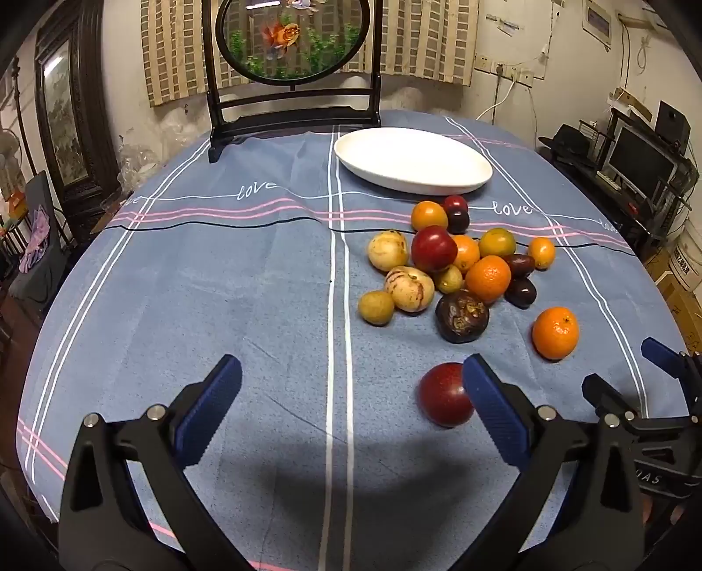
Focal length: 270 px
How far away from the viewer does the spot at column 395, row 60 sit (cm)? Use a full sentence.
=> The depth at the spot at column 395, row 60 is 81.0cm.
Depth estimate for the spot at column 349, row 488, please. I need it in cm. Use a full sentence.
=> The distance from the camera to the spot at column 349, row 488 comes out to 12.6cm.
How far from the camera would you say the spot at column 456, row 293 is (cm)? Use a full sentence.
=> In camera coordinates, the spot at column 456, row 293 has a depth of 20.5cm.
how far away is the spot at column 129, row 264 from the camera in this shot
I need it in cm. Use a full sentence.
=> From the lens, the spot at column 129, row 264 is about 25.1cm away.
